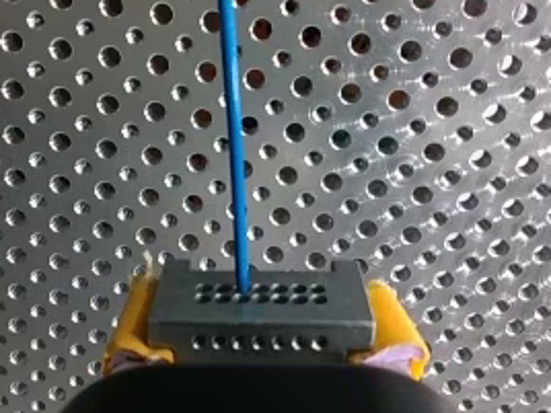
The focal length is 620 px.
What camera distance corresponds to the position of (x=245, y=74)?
0.839 feet

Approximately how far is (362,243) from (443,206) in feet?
0.128

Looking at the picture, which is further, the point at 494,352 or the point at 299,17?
the point at 494,352

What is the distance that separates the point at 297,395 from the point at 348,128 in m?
0.198

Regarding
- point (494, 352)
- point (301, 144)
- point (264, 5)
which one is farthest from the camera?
point (494, 352)

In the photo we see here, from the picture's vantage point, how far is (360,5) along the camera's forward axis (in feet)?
0.799

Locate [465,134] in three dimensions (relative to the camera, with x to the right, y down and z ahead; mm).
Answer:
(81, -31, 267)

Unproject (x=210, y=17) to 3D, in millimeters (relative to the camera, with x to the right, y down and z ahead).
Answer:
(-26, -76, 249)

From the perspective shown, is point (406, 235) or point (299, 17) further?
point (406, 235)

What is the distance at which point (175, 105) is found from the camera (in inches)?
10.27

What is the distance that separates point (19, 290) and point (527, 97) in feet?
0.819

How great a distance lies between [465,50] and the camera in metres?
0.253

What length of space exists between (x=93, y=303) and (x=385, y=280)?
0.467ft

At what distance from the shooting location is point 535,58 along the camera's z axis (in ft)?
0.827

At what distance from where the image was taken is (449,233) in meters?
0.283

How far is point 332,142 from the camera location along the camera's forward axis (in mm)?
268

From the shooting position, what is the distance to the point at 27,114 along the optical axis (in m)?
0.263

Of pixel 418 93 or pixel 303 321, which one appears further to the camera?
pixel 418 93

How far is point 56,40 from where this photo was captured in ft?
0.823

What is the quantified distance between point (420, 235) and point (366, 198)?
31 mm

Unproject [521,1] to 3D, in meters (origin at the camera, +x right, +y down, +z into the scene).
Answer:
(0.094, -0.079, 0.243)

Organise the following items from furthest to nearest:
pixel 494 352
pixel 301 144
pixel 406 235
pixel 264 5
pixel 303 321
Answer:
pixel 494 352 > pixel 406 235 > pixel 301 144 > pixel 264 5 > pixel 303 321

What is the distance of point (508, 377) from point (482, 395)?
0.055 ft
